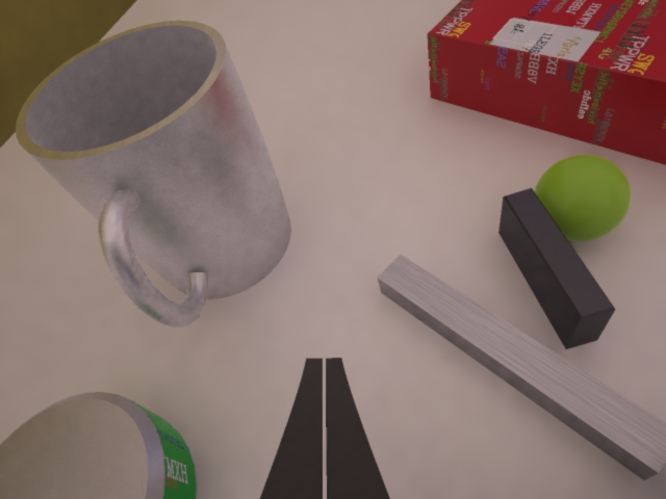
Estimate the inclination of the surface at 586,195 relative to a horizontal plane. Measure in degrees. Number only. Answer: 38
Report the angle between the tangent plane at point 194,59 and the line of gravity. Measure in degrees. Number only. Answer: 1
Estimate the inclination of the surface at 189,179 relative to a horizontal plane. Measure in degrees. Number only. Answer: 89
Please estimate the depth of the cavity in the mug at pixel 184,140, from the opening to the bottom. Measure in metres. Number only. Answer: 0.106
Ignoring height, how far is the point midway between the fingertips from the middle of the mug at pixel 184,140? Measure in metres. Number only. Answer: 0.128
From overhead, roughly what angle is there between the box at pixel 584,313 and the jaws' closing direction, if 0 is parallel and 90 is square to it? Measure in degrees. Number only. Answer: 79
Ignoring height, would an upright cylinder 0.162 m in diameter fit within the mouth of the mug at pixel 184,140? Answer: nope
